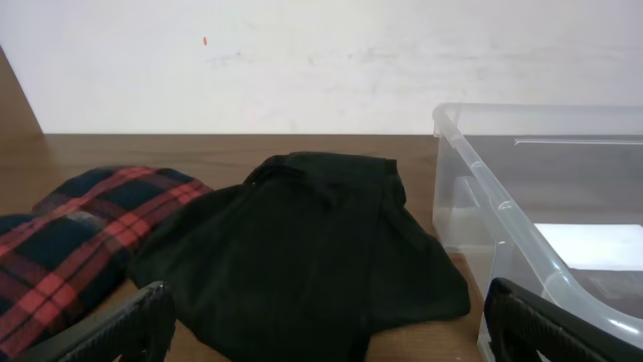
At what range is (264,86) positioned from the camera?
56.6 centimetres

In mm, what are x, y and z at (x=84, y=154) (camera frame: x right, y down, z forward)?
(-404, -47, 547)

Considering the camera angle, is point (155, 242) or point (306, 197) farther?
point (306, 197)

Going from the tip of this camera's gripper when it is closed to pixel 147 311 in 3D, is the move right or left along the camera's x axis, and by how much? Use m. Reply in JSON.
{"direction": "left", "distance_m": 0.044}

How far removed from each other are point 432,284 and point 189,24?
0.516 metres

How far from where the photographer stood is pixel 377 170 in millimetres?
402

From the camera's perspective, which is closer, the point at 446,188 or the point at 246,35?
the point at 446,188

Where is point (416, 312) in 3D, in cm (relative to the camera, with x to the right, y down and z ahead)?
(7.1, 9.9, 24.8)

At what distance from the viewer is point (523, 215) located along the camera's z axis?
19.3 centimetres

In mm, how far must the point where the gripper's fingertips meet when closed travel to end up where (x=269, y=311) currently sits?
159

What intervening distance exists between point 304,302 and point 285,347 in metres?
0.035

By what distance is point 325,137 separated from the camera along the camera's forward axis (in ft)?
1.985

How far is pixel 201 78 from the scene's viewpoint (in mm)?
562

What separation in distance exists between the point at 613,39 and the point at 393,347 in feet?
1.944

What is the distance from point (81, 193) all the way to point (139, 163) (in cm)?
18.3

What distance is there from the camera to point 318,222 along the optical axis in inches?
12.54

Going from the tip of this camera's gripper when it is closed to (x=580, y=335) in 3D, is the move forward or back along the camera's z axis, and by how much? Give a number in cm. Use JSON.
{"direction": "back", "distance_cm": 3.5}

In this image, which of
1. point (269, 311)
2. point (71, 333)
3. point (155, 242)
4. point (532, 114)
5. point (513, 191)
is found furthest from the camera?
point (513, 191)

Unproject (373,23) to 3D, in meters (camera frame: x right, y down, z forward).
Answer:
(0.077, -0.247, 0.506)

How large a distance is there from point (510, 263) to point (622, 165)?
0.901 ft

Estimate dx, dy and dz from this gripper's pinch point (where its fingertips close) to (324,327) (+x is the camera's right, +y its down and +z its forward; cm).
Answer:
(0.1, 6.8, 13.2)

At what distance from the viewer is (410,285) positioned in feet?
0.860

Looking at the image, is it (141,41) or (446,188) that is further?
(141,41)

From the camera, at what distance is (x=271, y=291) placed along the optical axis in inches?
9.85

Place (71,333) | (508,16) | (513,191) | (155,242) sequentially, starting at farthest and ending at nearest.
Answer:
(508,16)
(513,191)
(155,242)
(71,333)

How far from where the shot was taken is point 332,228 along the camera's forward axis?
309 mm

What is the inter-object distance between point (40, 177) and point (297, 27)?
1.478ft
